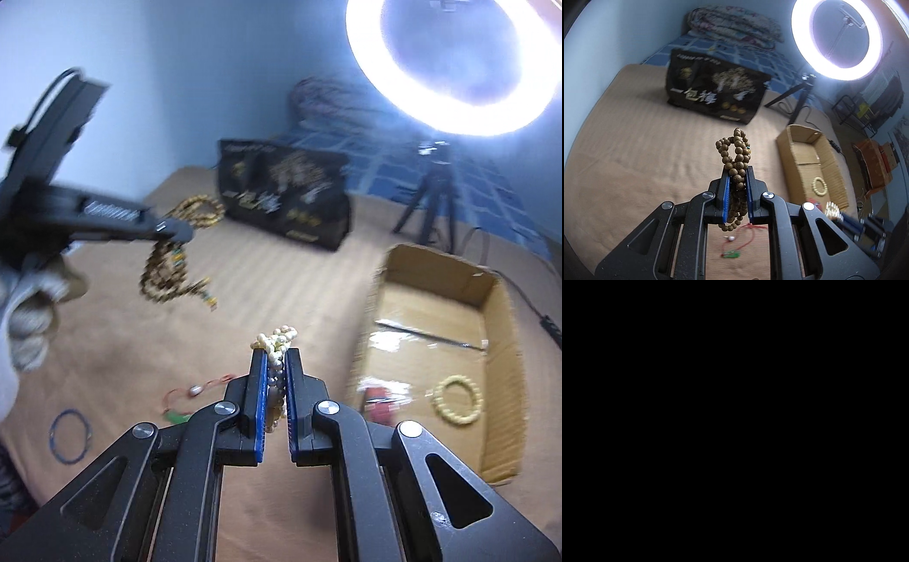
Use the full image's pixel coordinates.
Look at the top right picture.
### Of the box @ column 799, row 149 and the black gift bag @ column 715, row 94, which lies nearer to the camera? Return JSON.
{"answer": "black gift bag"}

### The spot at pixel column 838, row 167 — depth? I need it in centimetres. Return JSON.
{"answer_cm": 29.7}

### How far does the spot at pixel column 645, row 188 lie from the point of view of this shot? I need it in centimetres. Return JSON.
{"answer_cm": 18.4}

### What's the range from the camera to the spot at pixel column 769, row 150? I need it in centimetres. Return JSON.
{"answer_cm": 33.0}

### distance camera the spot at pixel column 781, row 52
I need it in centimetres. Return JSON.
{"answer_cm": 127.5}

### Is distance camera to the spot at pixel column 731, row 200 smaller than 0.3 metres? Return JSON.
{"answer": true}

